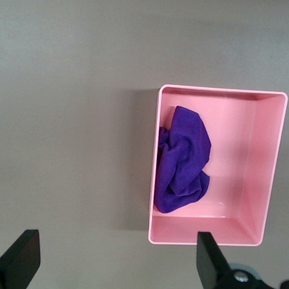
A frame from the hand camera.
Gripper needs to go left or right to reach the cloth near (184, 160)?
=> Right
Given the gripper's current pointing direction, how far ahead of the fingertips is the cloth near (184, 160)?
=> 41 cm
